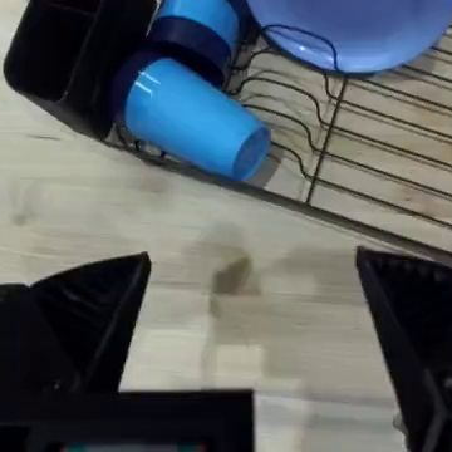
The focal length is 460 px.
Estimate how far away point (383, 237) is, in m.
0.44
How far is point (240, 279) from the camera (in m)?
0.44
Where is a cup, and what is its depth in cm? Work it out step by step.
Position in the image: (178, 113)
Opposite edges: (118, 80), (266, 152)
Apparent span = sqrt((266 - 118)^2 + (152 - 80)^2) = 165 px
Actual span: about 13.2 cm
Distance from the camera = focal length * actual span / apparent span = 460 * 13.2 / 165 = 36.8 cm
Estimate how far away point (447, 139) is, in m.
0.46
